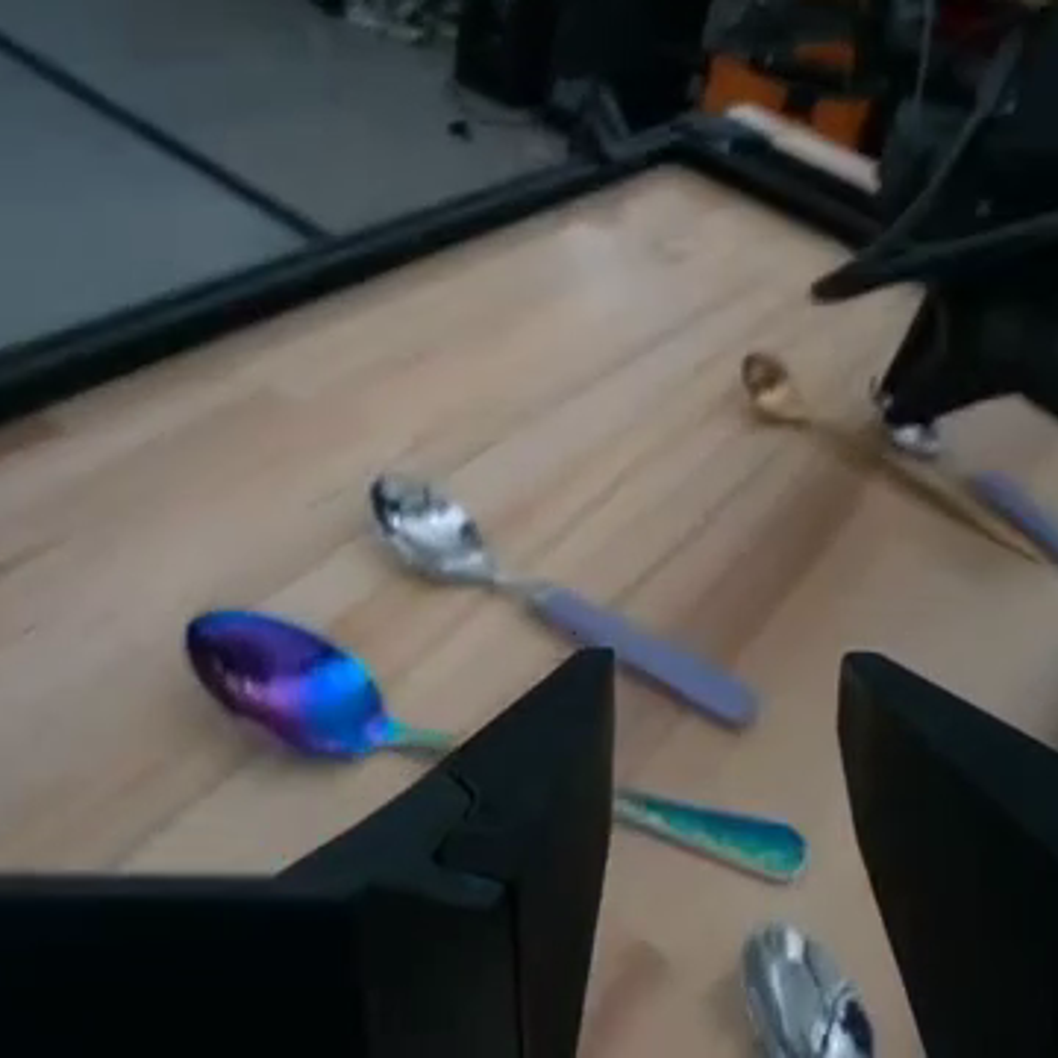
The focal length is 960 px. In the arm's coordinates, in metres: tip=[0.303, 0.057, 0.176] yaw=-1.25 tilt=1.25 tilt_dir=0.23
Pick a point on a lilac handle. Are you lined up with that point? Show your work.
Lilac handle: at (592, 621)
Spot straight below the gripper: below the picture
Gap right in the picture ≈ 0.012 m
Gap up in the picture ≈ 0.183 m
Picture right, in the arm's axes = (cos(yaw), sin(yaw)) = (cos(-1.25), sin(-1.25)) = (0.315, -0.949)
Picture up, in the arm's axes = (-sin(yaw), cos(yaw)) = (0.949, 0.315)
Move = gap right × picture right + gap up × picture up = 0.012 × (0.315, -0.949) + 0.183 × (0.949, 0.315) = (0.177, 0.046) m
Target = tip + move = (0.303, 0.057) + (0.177, 0.046) = (0.480, 0.103) m
Distance to move = √(0.177² + 0.046²) = 0.183 m
Lined up (within 0.02 m)? 0.183 ≥ 0.02, so no
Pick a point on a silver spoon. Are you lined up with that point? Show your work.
Silver spoon: at (427, 527)
Spot straight below the gripper: below the picture
Gap right in the picture ≈ -0.054 m
Gap up in the picture ≈ 0.205 m
Picture right, in the arm's axes = (cos(yaw), sin(yaw)) = (cos(-1.25), sin(-1.25)) = (0.315, -0.949)
Picture up, in the arm's axes = (-sin(yaw), cos(yaw)) = (0.949, 0.315)
Move = gap right × picture right + gap up × picture up = -0.054 × (0.315, -0.949) + 0.205 × (0.949, 0.315) = (0.178, 0.116) m
Target = tip + move = (0.303, 0.057) + (0.178, 0.116) = (0.481, 0.173) m
Distance to move = √(0.178² + 0.116²) = 0.212 m
Lined up (within 0.02 m)? 0.212 ≥ 0.02, so no
